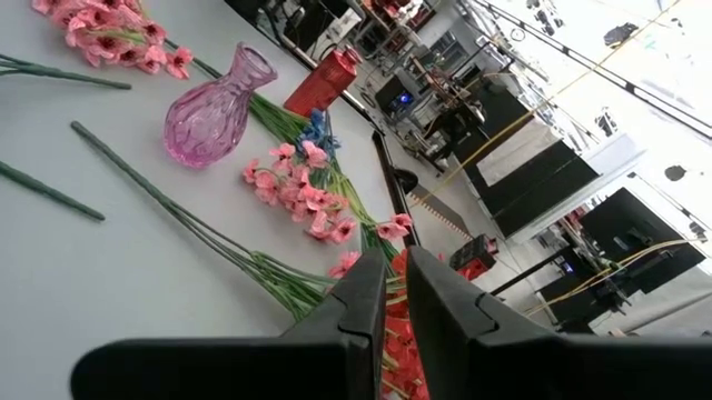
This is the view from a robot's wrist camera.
Need depth of the spot at pixel [599, 61] from the camera. (in feet) Return JSON.
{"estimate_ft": 13.4}
Check if the spot at pixel [590, 237] is closer to camera than the spot at pixel [488, 52]. Return JSON.
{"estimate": true}
What's the depth of the spot at pixel [532, 253] in this frame? (in feet) Return JSON.
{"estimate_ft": 16.4}
Of the spot at pixel [536, 247] and the spot at pixel [600, 253], which lies nearer to the camera? Return JSON.
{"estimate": "spot at pixel [600, 253]"}
Tell me how far into the scene the spot at pixel [594, 195] sits, measured from the camera. (in feet) Return JSON.
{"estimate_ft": 14.6}
